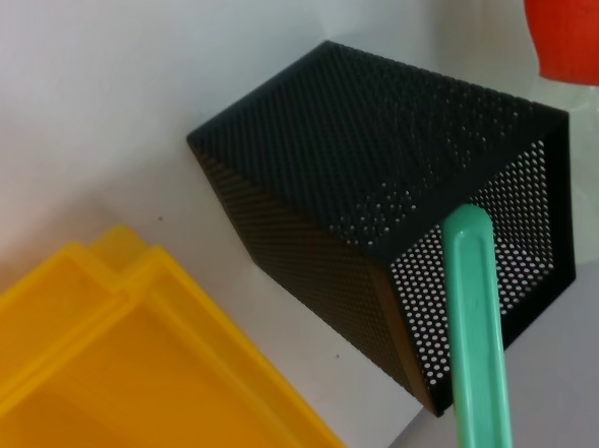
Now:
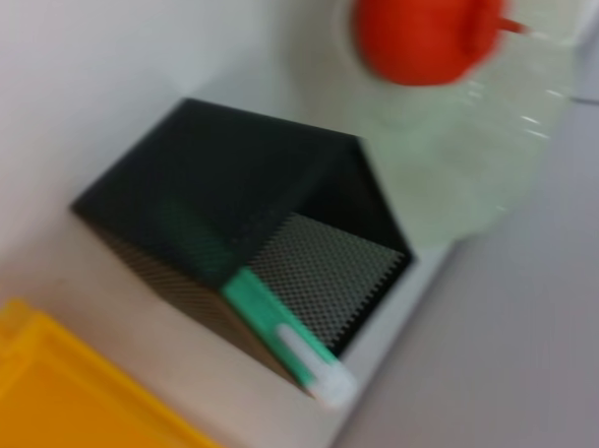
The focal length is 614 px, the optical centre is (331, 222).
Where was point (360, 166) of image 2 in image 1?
[556, 150]
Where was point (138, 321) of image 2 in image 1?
[222, 281]
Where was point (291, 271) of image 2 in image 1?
[411, 260]
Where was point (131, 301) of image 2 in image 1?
[221, 257]
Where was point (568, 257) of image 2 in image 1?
out of view
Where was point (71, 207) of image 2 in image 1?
[188, 139]
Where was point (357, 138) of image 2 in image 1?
[568, 116]
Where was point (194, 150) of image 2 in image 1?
[343, 99]
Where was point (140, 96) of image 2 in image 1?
[286, 28]
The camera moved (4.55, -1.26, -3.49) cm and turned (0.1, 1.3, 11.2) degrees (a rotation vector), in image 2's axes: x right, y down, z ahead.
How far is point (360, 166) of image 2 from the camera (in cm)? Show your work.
Same point in image 1: (556, 150)
Lens distortion: small
Without the rotation = (556, 150) rotated by (-0.1, -1.3, -11.2) degrees = (522, 111)
Shift in x = 522 - 360 = 162 px
Pixels from centre = 522 - 331 = 191 px
Depth = (focal length * move right - pixels from centre * move ahead) / shift = (614 * 4.55 - 191 * (-3.49)) / 162 = (2793.7 - (-666.59)) / 162 = 3460.29 / 162 = 21.4 cm
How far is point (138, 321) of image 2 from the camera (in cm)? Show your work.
Same point in image 1: (222, 281)
Lens distortion: small
Without the rotation = (222, 281) rotated by (-0.1, -1.3, -11.2) degrees = (221, 304)
Shift in x = 221 - 138 = 83 px
Pixels from centre = 221 - 331 = -110 px
Depth = (focal length * move right - pixels from centre * move ahead) / shift = (614 * 4.55 - (-110) * (-3.49)) / 83 = (2793.7 - 383.9) / 83 = 2409.8 / 83 = 29.0 cm
